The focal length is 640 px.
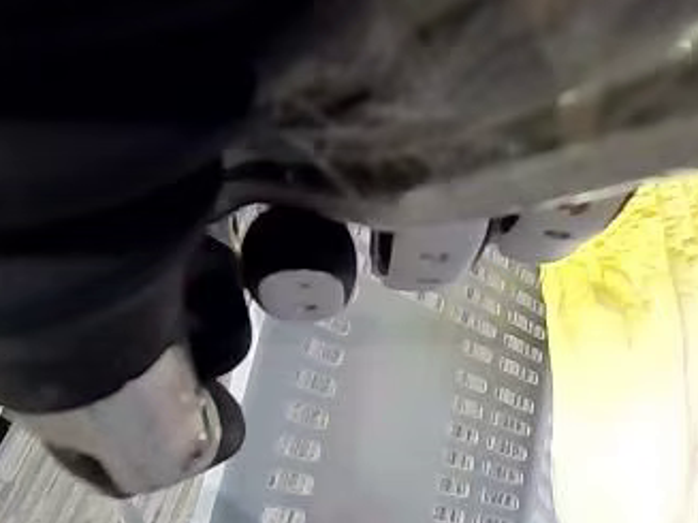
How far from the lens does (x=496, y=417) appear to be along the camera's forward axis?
0.297 metres

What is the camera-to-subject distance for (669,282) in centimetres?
26.8

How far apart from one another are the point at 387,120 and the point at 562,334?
0.246 m

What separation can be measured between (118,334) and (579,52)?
0.053 m

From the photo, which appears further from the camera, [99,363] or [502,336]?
[502,336]

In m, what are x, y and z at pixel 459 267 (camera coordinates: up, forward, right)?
(-0.001, 0.101, 0.017)

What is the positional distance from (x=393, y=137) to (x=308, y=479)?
165 millimetres

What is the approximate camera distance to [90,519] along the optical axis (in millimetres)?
1004

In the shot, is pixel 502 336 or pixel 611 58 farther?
pixel 502 336

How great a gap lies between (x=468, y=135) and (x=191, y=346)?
4.5 centimetres

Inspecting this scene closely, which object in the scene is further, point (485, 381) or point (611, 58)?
point (485, 381)

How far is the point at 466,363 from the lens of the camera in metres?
0.277

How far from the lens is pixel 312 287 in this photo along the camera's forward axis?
9.6 cm

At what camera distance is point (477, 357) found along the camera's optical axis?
11.10 inches

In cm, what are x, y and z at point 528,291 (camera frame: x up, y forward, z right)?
(-1.5, 30.9, 8.3)

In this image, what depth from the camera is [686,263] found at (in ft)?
0.867

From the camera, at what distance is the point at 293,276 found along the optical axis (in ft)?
0.304

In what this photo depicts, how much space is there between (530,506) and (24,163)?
11.55 inches

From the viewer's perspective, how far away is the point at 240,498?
189 mm

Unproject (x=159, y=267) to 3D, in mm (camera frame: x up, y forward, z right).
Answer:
(-1, 66, -20)
